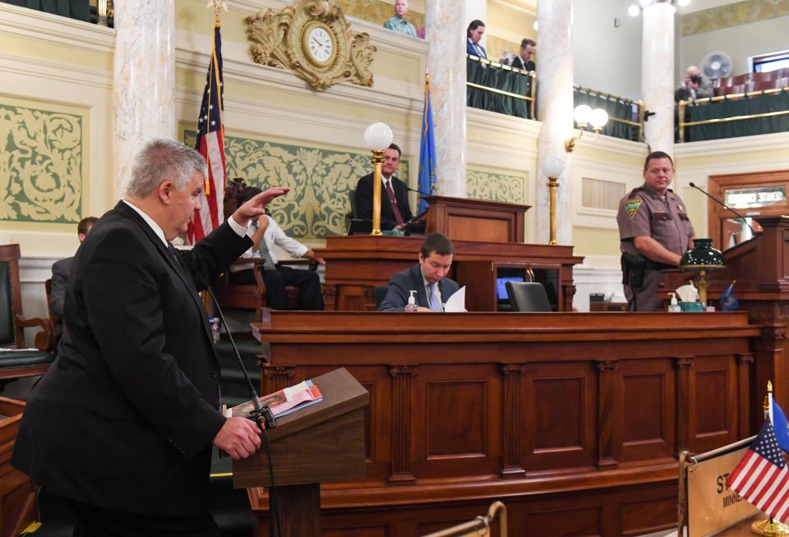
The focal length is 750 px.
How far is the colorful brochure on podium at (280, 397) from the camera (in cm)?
200.4
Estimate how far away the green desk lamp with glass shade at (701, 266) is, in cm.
428.9
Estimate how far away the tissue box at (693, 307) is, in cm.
417.2
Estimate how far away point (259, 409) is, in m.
1.88
